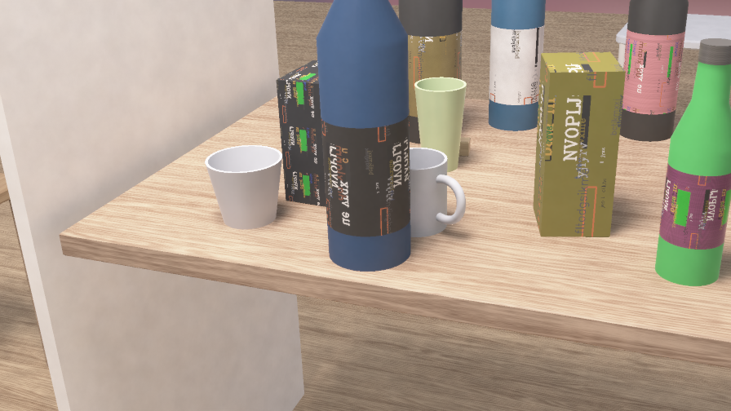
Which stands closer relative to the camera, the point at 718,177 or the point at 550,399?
the point at 718,177

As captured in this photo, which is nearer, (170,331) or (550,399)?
(170,331)

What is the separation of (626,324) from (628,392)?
1.101 meters

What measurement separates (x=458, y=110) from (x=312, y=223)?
248 mm

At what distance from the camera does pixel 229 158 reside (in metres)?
0.990

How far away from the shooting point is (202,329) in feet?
4.475

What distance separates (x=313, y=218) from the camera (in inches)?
38.55

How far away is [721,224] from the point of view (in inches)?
30.96

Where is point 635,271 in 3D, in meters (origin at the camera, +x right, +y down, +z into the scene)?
(0.271, 0.067, 0.838)

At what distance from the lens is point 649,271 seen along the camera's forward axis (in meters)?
0.839

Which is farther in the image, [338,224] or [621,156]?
[621,156]

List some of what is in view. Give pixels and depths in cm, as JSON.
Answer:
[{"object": "cup", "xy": [245, 189], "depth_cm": 92.9}, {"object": "box", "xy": [577, 143], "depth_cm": 86.8}, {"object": "bottle", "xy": [699, 176], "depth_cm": 76.3}]

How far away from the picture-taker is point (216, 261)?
0.898 m

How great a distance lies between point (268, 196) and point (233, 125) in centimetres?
38.2

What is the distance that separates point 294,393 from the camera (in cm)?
174.9

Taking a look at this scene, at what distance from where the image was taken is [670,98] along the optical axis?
115.3cm

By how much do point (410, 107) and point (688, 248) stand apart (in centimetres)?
49.2

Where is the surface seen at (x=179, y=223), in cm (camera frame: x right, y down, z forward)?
(-21.7, 2.1, 98.0)
